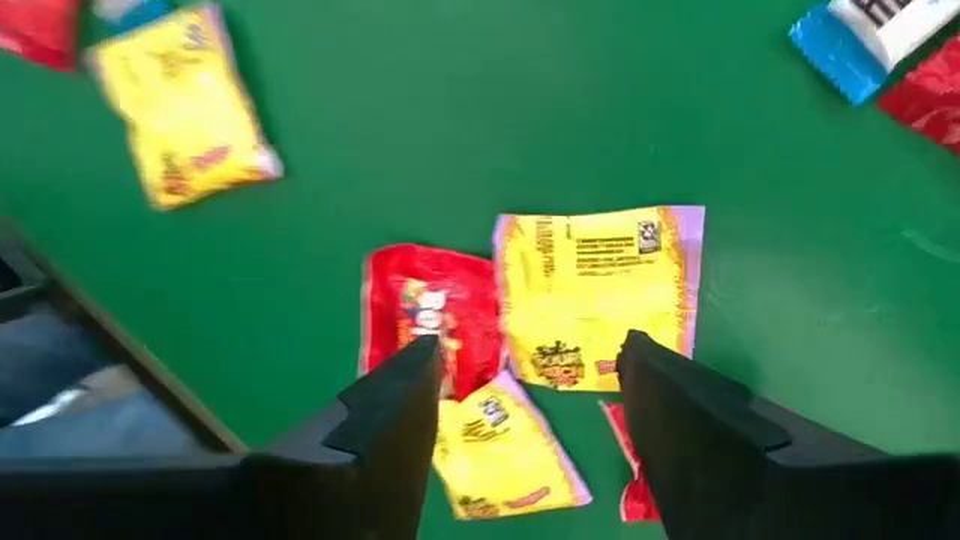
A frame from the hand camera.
(1) If detections are sorted by top-left-origin y in ascending order, which comes first, the yellow Sour Patch packet at [597, 270] or the red packet at [638, 507]?
Solution: The yellow Sour Patch packet
(2) If the photo is trimmed a little at a time from the bottom, which of the red packet at [638, 507] or the yellow Sour Patch packet at [597, 270] gets cut off first?
Solution: The red packet
